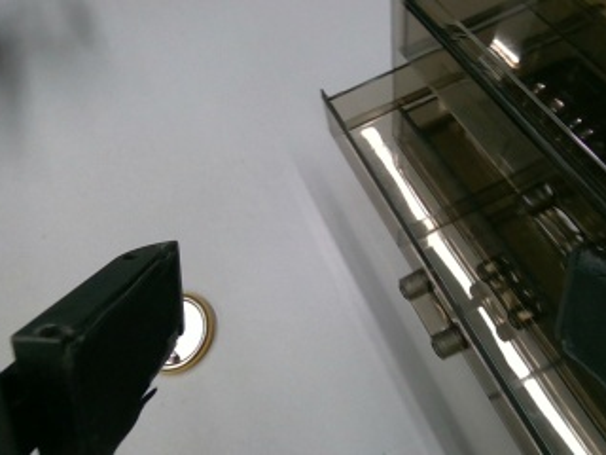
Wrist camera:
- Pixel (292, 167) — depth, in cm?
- The camera is 26.4 centimetres from pixel (292, 167).
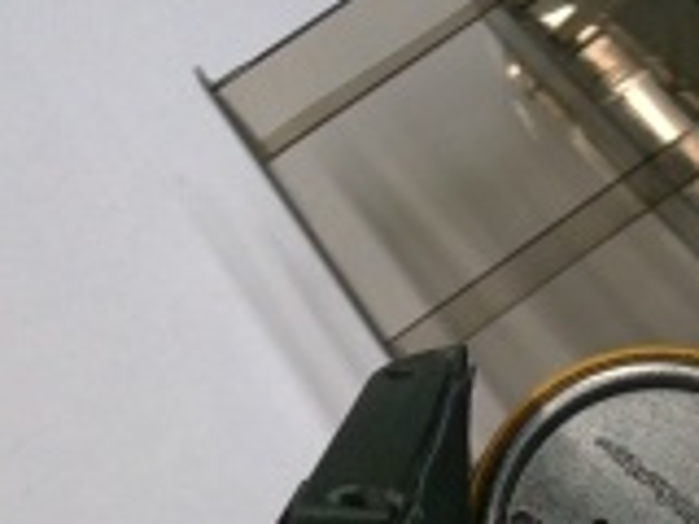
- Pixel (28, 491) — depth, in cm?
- The camera is 25.5 centimetres from pixel (28, 491).
